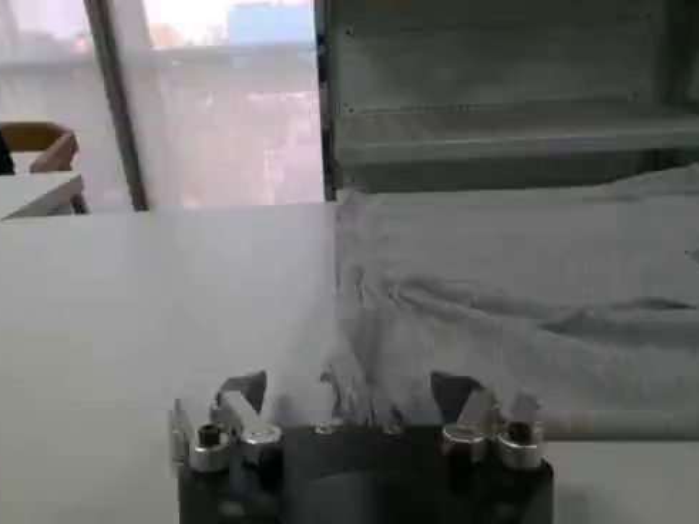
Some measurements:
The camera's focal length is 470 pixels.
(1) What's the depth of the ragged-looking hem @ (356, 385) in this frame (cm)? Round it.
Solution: 23
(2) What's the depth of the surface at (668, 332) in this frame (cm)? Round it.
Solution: 27
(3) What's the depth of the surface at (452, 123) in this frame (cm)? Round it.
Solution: 117
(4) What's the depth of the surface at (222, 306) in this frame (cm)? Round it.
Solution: 31
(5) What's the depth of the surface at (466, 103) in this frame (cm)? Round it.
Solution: 135
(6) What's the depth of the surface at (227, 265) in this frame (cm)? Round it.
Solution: 36
